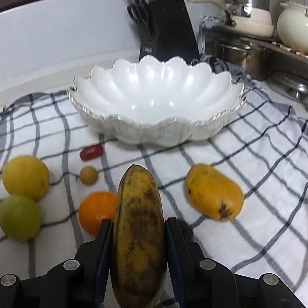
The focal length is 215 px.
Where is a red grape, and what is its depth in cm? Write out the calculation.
Pixel: (91, 152)
Endpoints: (79, 156), (103, 148)
Size in pixels = √((103 - 79)² + (156 - 148)²) = 25 px
Real size ≈ 3.3 cm
Depth = focal length × real size / size in pixels = 215 × 3.3 / 25 = 28.4 cm
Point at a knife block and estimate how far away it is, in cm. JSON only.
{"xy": [167, 29], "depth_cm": 45.1}
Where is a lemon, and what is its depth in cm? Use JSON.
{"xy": [25, 176], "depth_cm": 20.7}
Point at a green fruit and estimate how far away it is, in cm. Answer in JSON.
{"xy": [19, 218], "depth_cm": 17.8}
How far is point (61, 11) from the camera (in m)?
0.41
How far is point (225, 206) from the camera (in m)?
0.18
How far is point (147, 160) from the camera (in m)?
0.28
